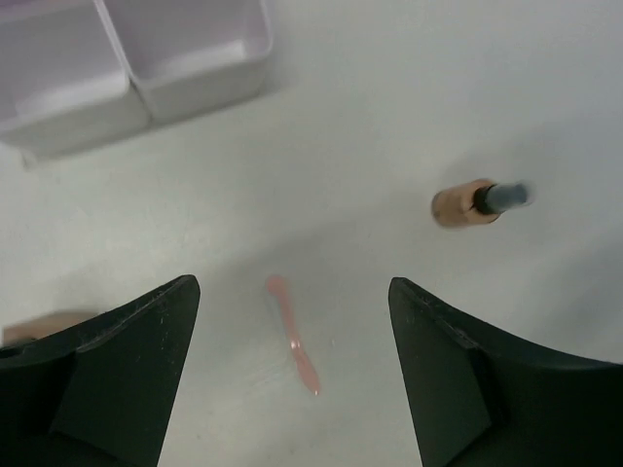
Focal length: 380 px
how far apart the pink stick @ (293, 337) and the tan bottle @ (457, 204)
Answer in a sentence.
The Euclidean distance from the pink stick @ (293, 337) to the tan bottle @ (457, 204) measures 17.8 centimetres.

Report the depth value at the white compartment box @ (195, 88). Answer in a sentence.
The white compartment box @ (195, 88) is at a depth of 27.8 centimetres.

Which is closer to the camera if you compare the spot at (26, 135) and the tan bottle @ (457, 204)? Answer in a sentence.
The spot at (26, 135) and the tan bottle @ (457, 204) differ in depth, and the closer of them is the spot at (26, 135).

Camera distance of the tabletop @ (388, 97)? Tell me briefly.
Measured from the camera, the tabletop @ (388, 97) is 36.8 centimetres away.

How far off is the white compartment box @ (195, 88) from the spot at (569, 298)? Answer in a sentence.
The estimated distance from the white compartment box @ (195, 88) to the spot at (569, 298) is 41.1 centimetres.

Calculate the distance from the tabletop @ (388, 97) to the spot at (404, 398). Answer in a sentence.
The vector from the tabletop @ (388, 97) to the spot at (404, 398) has a length of 28.4 centimetres.

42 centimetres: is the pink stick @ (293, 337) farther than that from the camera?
No

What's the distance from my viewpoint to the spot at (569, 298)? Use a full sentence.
The camera's distance to the spot at (569, 298) comes out to 39.1 centimetres.

